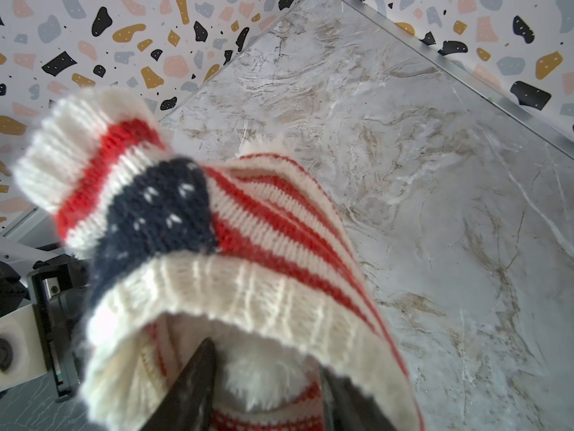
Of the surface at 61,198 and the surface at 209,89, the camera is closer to the surface at 61,198.
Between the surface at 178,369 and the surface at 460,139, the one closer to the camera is the surface at 178,369.
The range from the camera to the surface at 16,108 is 42 centimeters.
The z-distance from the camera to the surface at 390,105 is 48 centimeters.
